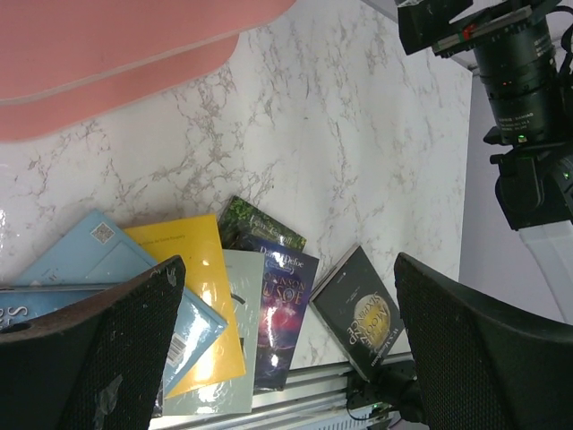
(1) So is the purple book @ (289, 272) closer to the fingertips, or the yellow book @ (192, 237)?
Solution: yellow book
